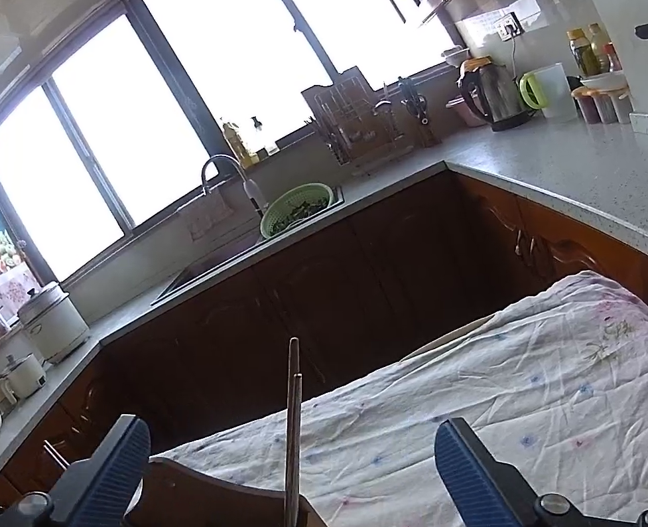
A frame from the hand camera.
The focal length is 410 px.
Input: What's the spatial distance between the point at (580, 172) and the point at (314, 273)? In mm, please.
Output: 885 mm.
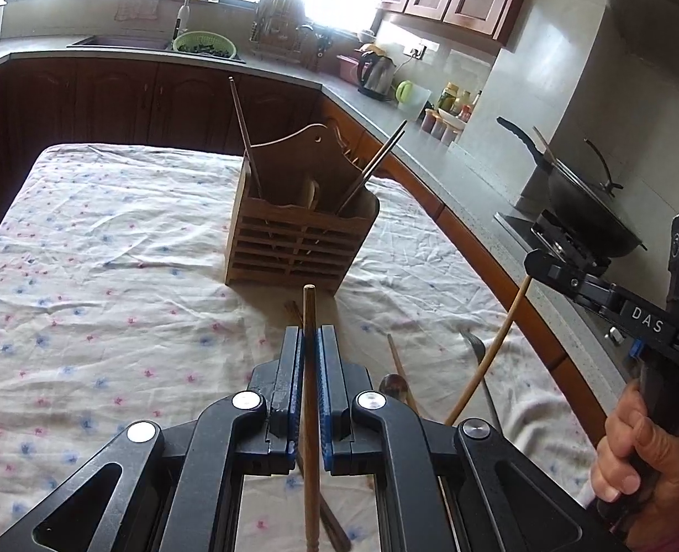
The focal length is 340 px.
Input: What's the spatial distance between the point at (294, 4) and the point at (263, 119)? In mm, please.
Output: 715 mm.
